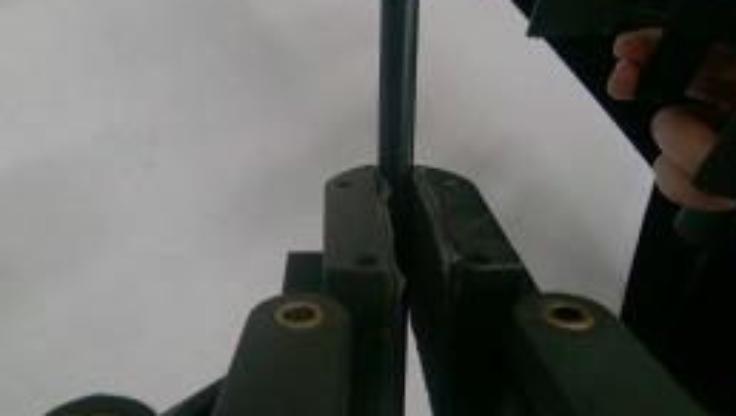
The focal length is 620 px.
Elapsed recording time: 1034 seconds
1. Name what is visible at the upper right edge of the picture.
A person's fingers
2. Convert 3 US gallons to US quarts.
Three US gallons equal 12 US quarts.
3. For this image, determine the depth of the surface at (340, 7). [meters]
0.326m
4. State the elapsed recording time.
The elapsed recording time is 1034 seconds.
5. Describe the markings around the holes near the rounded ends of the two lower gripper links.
Each hole is edged with a brassy, gold-coloured ring.
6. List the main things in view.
A dark gripper with two jaws, a thin dark rod, part of a person's hand, some black objects and a pale grey surface are in view.
